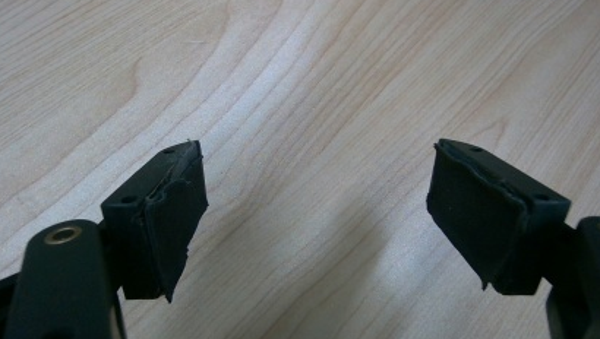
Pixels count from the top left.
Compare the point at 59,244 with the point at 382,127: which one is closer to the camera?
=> point at 59,244
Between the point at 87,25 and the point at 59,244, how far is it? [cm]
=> 12.5
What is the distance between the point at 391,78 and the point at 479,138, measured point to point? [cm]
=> 4.8
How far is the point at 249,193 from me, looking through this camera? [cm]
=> 12.7
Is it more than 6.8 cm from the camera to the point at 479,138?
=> Yes.
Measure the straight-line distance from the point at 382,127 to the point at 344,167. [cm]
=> 2.6
